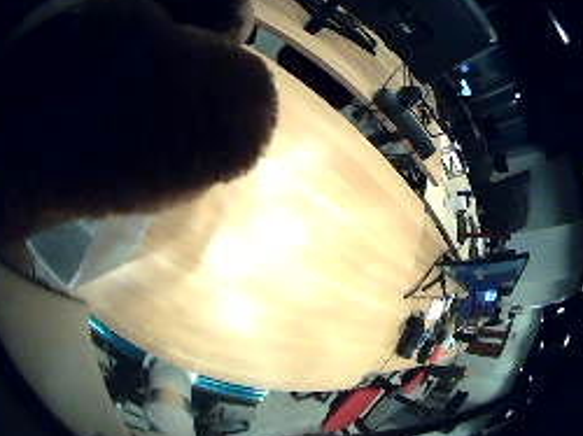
Where along the depth axis is the point at <322, 325>, counting from the camera in centimeters? Answer: 41 cm
Check if the point at <304, 80> is closer to camera than the point at <294, 329>. (Y/N) Answer: N
I need the actual distance from the point at <322, 325> to the point at <385, 120>, not the on-screen one. (in centimeters) Answer: 60 cm
The point at <218, 213> is how far from the camera in centimeters? Answer: 31 cm
Along the viewing direction, how far away is the point at <427, 287> in centimeters? Answer: 71 cm
When you look at this picture and think about how far things are from the camera, which would you say is nearer, the point at <385, 120> or the point at <392, 159>? Answer: the point at <385, 120>
